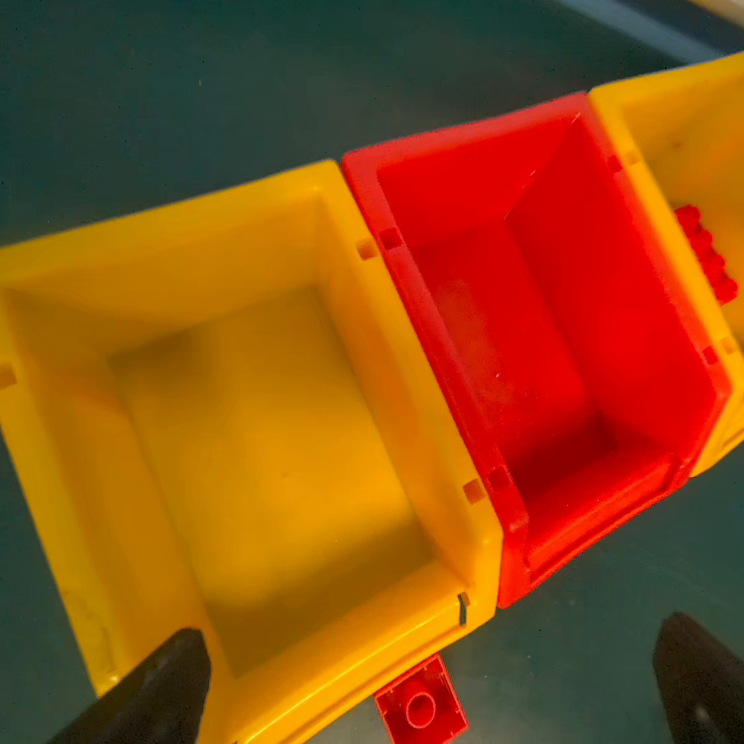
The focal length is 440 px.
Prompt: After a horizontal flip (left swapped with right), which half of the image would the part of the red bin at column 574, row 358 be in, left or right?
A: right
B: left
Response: B: left

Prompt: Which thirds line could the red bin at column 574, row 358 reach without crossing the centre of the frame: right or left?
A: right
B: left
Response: A: right

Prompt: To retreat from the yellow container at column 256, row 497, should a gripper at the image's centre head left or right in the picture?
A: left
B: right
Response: B: right

